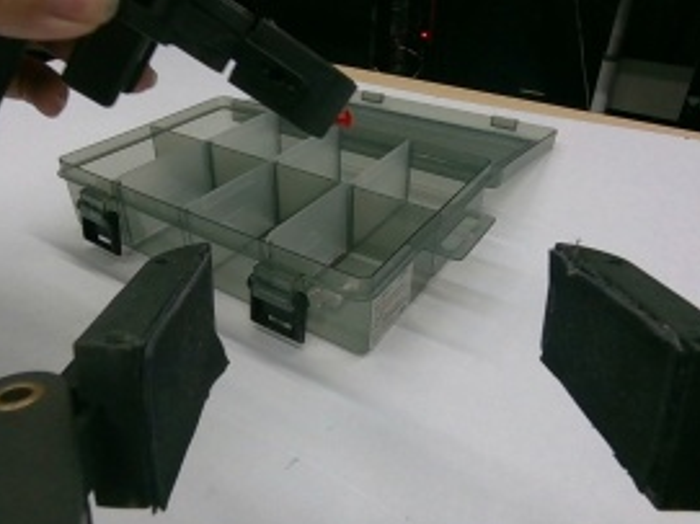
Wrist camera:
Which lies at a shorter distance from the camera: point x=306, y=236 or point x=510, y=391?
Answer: point x=510, y=391
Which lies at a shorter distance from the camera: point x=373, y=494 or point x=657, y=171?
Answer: point x=373, y=494
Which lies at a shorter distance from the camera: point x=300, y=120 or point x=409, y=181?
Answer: point x=300, y=120
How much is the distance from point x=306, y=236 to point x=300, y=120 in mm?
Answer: 76
